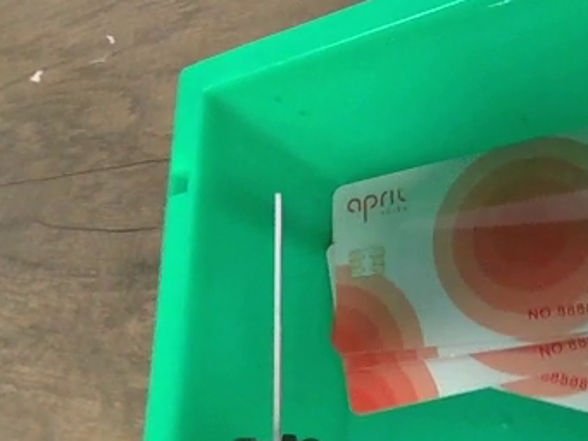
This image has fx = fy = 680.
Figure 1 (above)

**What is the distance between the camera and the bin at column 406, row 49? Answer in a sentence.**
It's roughly 15.7 cm from the lens.

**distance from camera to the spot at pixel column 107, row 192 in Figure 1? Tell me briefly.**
31.5 cm.

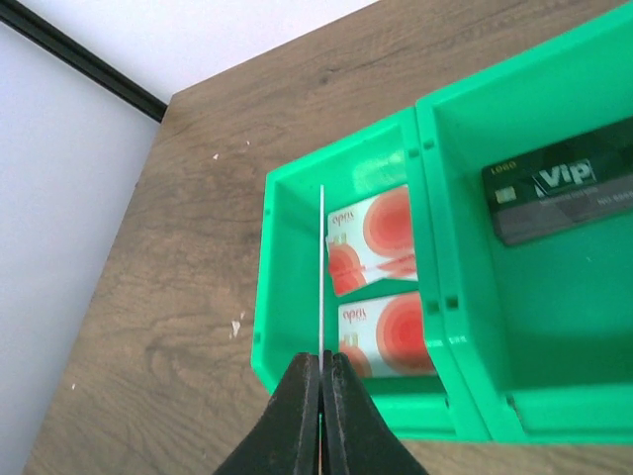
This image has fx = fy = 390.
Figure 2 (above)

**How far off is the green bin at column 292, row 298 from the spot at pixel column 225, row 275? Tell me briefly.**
Roughly 16.5 cm in a straight line.

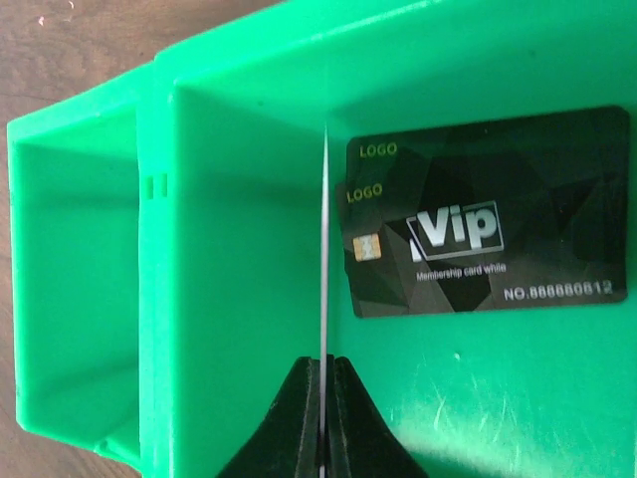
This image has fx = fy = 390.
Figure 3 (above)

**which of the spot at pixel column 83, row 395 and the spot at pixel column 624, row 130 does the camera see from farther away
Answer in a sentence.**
The spot at pixel column 83, row 395 is the farther one.

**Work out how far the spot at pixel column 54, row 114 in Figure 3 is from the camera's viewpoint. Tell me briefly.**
Maybe 15.0 cm.

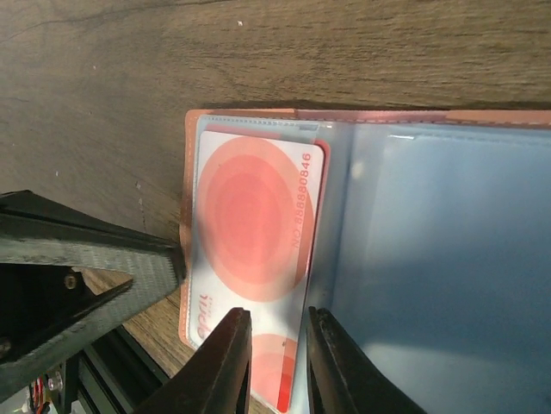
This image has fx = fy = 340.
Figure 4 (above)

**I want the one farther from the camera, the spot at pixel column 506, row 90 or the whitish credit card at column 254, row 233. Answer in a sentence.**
That would be the whitish credit card at column 254, row 233.

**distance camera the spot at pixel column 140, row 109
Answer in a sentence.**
It's roughly 17.7 cm from the lens.

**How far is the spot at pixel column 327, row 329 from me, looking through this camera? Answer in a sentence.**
The spot at pixel column 327, row 329 sits about 7.8 cm away.

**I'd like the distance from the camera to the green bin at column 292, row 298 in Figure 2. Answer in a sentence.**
It's about 26.4 cm away.

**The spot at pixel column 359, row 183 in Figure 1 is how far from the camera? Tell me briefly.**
21.3 cm.

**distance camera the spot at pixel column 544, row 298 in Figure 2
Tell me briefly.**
Maybe 21.9 cm.

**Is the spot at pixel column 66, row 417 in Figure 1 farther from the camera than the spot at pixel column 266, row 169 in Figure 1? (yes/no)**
yes

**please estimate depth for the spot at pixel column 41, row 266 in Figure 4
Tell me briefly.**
Around 13.4 cm.

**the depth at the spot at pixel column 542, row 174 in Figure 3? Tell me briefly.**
Looks like 11.3 cm.

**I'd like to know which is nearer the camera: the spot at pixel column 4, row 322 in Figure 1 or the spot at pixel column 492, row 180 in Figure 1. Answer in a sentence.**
The spot at pixel column 492, row 180 in Figure 1 is nearer the lens.

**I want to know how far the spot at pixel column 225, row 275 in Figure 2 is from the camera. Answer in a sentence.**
It's roughly 40.9 cm from the lens.

